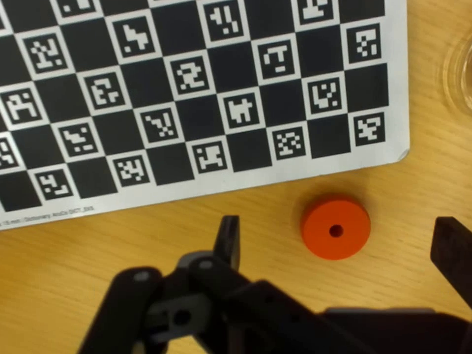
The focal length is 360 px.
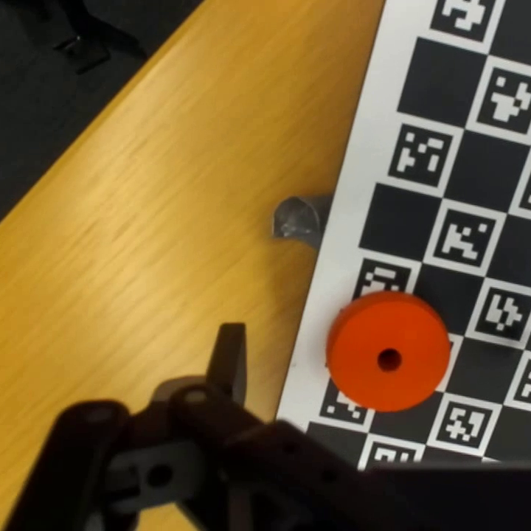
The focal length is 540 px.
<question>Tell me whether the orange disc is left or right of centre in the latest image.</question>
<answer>right</answer>
